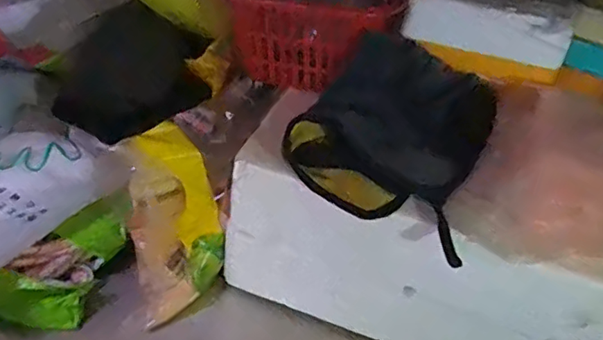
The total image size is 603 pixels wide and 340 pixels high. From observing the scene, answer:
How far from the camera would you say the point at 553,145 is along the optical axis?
41.1 cm

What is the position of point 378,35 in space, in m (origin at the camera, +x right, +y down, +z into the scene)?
(0.070, -0.123, 0.505)

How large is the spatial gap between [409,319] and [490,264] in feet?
0.35

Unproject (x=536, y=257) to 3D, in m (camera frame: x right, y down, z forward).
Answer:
(0.174, 0.064, 0.409)

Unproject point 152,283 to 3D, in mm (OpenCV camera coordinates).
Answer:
(-142, 108, 528)

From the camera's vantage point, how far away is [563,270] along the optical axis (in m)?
0.41

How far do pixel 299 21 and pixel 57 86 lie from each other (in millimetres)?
332

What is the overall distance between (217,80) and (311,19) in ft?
0.49

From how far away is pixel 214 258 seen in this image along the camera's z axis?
52.5 centimetres

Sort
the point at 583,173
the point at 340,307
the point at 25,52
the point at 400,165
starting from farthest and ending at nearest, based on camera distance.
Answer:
1. the point at 25,52
2. the point at 340,307
3. the point at 400,165
4. the point at 583,173

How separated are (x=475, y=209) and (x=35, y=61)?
553mm

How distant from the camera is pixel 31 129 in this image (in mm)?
627

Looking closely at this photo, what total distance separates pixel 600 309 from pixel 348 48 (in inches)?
11.69

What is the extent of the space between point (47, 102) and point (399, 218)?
44.7cm

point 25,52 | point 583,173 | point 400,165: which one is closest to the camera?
point 583,173

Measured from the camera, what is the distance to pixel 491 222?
413mm

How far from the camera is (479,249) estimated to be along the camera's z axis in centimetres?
42.1

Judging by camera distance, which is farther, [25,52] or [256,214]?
[25,52]

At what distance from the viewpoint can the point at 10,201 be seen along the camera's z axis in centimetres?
50.6

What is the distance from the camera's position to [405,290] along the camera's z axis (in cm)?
48.4

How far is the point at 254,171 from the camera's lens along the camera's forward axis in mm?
468

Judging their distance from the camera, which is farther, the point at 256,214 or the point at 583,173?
the point at 256,214

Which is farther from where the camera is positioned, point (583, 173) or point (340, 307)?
point (340, 307)
